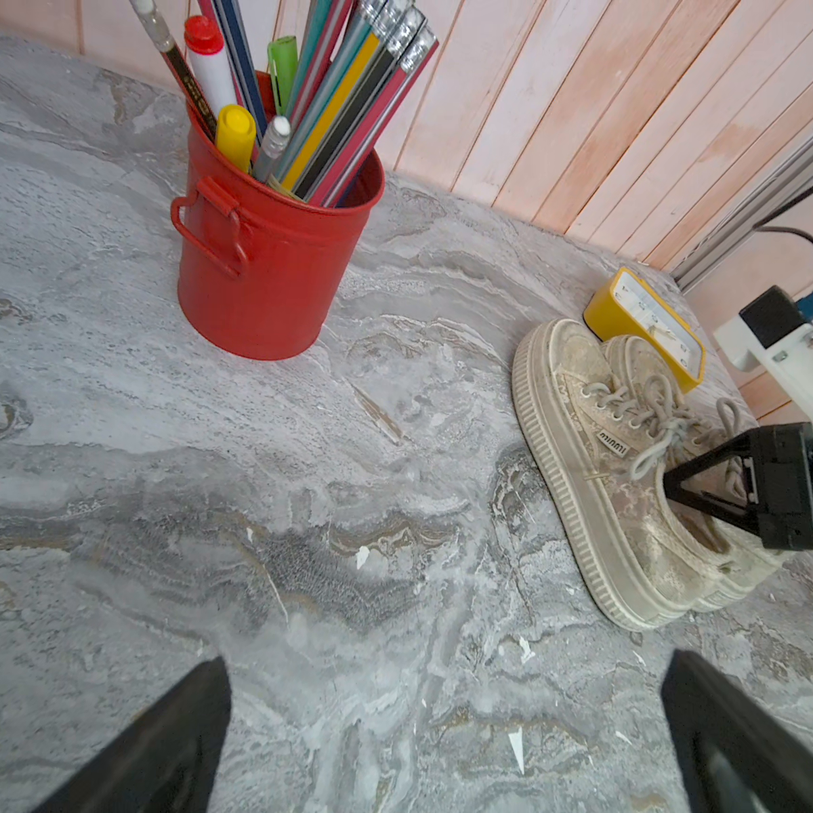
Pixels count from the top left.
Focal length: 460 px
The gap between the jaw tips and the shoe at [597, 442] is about 28.9 centimeters.
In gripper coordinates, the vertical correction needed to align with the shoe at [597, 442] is 9.1 centimeters down.
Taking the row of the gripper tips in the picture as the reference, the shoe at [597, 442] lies above it.
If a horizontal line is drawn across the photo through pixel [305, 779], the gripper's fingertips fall above it.
